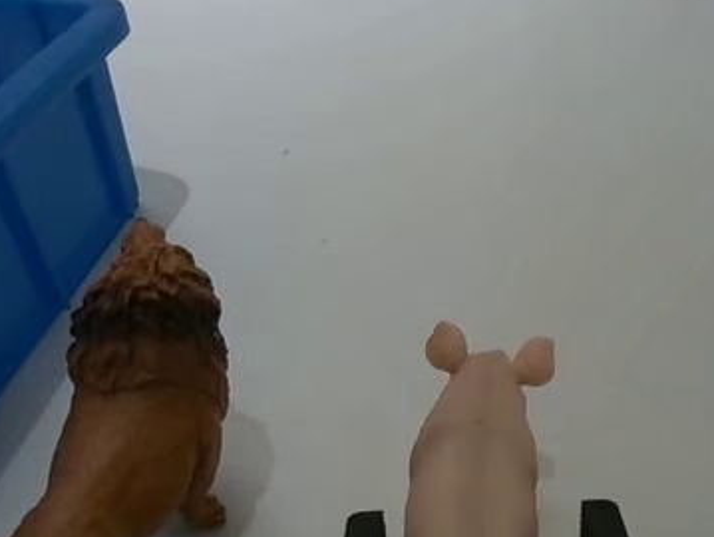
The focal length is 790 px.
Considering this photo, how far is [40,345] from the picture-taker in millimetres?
251

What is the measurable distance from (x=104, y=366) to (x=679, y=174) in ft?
0.802

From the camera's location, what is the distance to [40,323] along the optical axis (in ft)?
0.823

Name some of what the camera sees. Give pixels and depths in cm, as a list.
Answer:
- brown lion (130, 456): 16.1 cm

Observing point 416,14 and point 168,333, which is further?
point 416,14

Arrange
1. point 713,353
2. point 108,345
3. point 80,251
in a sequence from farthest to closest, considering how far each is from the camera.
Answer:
point 80,251 → point 713,353 → point 108,345

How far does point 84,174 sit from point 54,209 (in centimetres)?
2.0

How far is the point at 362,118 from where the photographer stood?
1.141ft

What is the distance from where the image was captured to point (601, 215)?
295mm

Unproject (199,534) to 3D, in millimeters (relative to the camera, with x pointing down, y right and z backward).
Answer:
(68, -40, -201)

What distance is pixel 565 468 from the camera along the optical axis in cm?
21.1

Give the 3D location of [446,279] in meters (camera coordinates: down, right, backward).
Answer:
(0.004, 0.031, -0.272)

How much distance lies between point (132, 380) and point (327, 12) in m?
0.295

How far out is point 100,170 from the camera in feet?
0.898

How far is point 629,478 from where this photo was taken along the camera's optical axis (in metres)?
0.207

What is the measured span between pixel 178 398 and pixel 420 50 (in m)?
0.266

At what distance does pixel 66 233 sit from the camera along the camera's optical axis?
10.12 inches

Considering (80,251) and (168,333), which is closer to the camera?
(168,333)
